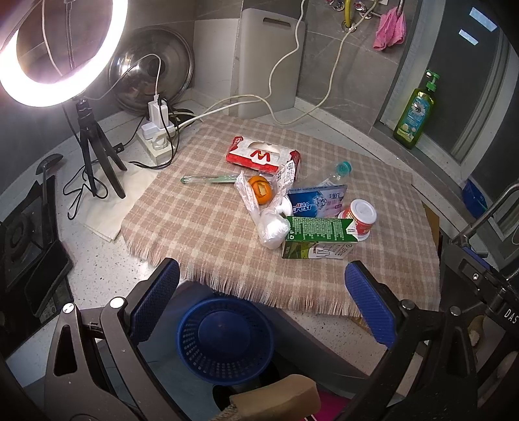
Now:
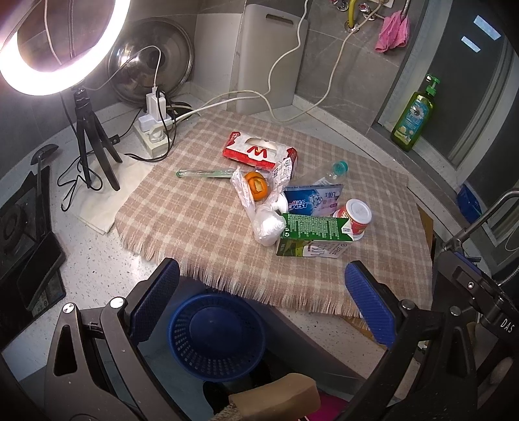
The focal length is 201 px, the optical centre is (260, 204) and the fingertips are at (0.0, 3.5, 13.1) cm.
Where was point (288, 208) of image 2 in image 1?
[293, 211]
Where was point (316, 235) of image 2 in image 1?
[320, 236]
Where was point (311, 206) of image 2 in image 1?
[315, 208]
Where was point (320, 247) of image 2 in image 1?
[325, 249]
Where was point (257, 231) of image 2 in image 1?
[262, 235]
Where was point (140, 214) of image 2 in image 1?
[146, 221]
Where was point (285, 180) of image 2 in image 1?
[288, 183]
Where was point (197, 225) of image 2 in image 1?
[202, 230]
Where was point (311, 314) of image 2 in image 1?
[318, 316]
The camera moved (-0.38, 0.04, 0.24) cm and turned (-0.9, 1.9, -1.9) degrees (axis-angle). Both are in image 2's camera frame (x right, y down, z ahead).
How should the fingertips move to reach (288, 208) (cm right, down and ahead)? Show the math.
In image 1: (293, 211)
Lens distortion: small
Without the rotation = (293, 211) rotated by (0.9, -1.9, 1.9) degrees = (286, 209)
Disparity in x = 286 − 288 = -2 px, too small to triangulate
Estimated depth ≈ 30.5 cm
Right of the camera = (x − centre x) × depth / focal length = (288 − 260) × 30.5 / 201 = 4.2 cm
Down from the camera = (y − centre y) × depth / focal length = (208 − 204) × 30.5 / 201 = 0.6 cm
From the fingertips = (right, down, depth) − fingertips = (4.2, 0.6, 30.5) − (0.0, 3.5, 13.1) = (4.2, -2.9, 17.4) cm
Between the fingers? no
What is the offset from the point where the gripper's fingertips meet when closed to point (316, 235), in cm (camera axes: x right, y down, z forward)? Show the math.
In image 1: (320, 236)
Lens distortion: small
Without the rotation = (320, 236) rotated by (0.9, -1.9, 1.9) degrees = (312, 234)
Disparity in x = 312 − 316 = -4 px, too small to triangulate
Estimated depth ≈ 26.1 cm
Right of the camera ≈ 7.5 cm
Down from the camera ≈ 4.1 cm
From the fingertips = (right, down, depth) − fingertips = (7.5, 4.1, 26.1) − (0.0, 3.5, 13.1) = (7.5, 0.6, 13.0) cm
Between the fingers? no
